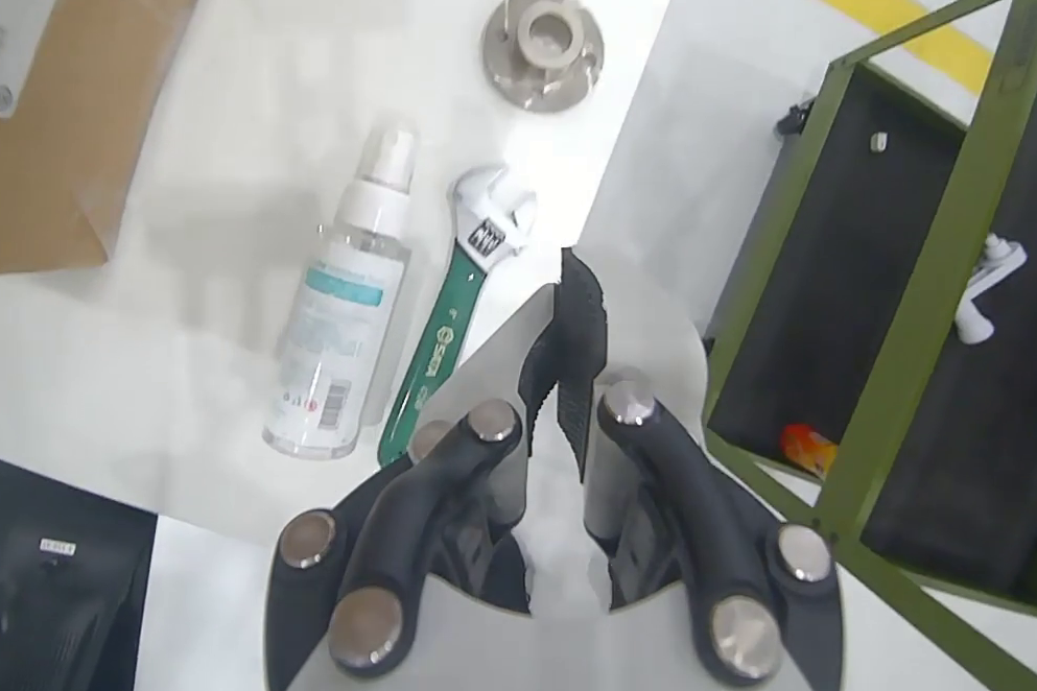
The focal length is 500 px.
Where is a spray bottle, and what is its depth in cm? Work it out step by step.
Location: (339, 320)
Edges: (298, 457), (398, 125)
Apparent size = √((398 - 298)² + (457 - 125)²) = 347 px
Actual size ≈ 14.1 cm
Depth = focal length × actual size / apparent size = 500 × 14.1 / 347 = 20.3 cm
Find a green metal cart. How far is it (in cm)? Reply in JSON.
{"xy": [932, 292], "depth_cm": 48.2}
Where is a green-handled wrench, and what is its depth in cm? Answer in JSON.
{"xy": [461, 299], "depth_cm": 23.4}
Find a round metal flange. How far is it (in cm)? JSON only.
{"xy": [544, 50], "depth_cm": 21.8}
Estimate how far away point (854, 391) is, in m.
0.851
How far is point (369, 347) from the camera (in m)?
0.206
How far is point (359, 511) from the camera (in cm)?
7.5
